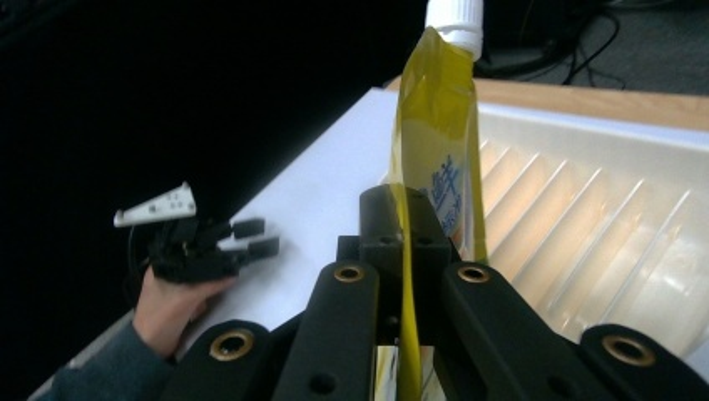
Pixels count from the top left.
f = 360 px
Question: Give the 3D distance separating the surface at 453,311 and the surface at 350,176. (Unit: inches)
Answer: approx 17.7 inches

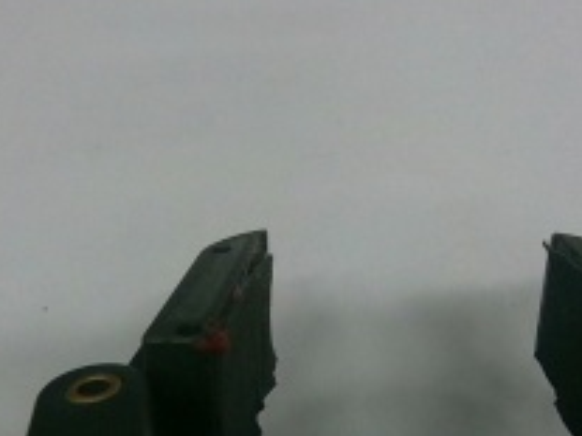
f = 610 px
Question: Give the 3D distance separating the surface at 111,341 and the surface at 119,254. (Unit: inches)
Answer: approx 0.9 inches

